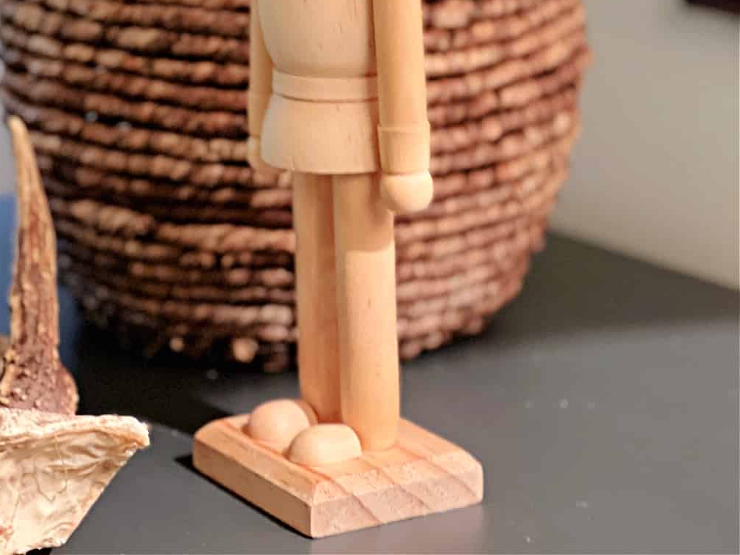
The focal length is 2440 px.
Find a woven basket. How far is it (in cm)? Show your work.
Position in the image: (181, 103)
Edge pixels: (3, 99), (575, 113)
Apparent span = √((575 − 3)² + (113 − 99)²) = 572 px
True span ≈ 21.0 cm
Depth = focal length × true span ÷ apparent span = 2440 × 21.0 ÷ 572 = 89.6 cm
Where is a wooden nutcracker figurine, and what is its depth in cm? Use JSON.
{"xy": [335, 94], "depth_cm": 78.9}
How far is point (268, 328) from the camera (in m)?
0.90
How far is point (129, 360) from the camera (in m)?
0.94
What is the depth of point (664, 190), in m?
1.08
